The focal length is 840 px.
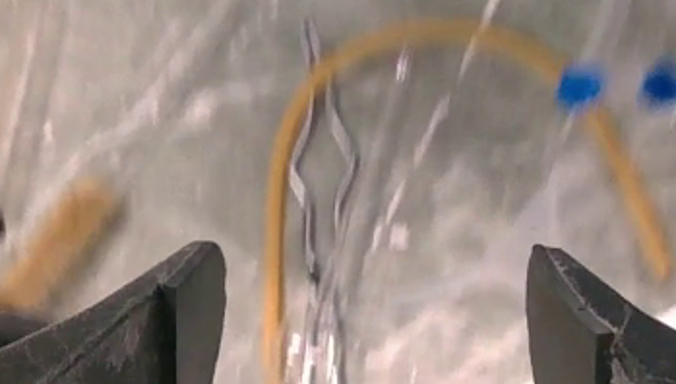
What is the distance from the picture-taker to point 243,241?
1.329 ft

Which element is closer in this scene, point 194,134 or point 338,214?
point 338,214

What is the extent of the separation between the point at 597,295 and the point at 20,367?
72mm

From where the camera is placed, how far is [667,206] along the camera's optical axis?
328mm

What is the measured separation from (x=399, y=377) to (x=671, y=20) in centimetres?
18.9

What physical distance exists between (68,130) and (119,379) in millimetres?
375

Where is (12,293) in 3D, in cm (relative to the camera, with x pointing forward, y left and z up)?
(42.9, 15.9, -5.0)

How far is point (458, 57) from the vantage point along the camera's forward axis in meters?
0.367

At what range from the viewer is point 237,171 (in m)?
0.409

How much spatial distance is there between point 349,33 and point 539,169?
0.359ft

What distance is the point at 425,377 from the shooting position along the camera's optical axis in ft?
1.194

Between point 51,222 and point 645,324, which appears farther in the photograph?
point 51,222

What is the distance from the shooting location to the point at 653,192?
33.0 cm

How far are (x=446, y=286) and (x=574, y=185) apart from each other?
0.070m

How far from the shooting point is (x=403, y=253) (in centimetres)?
37.2

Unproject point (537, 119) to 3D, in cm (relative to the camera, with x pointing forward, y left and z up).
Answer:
(35.1, -8.5, 3.1)

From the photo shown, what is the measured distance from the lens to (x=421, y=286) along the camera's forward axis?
368 millimetres

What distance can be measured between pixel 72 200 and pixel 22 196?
5.0cm

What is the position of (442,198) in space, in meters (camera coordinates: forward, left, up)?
(0.366, -0.046, -0.003)

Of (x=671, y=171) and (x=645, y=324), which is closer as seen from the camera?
(x=645, y=324)

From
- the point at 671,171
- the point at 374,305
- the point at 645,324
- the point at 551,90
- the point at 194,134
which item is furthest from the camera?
the point at 194,134

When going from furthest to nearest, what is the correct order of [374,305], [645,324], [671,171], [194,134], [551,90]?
[194,134] > [374,305] > [551,90] > [671,171] > [645,324]

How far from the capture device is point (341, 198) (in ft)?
1.264
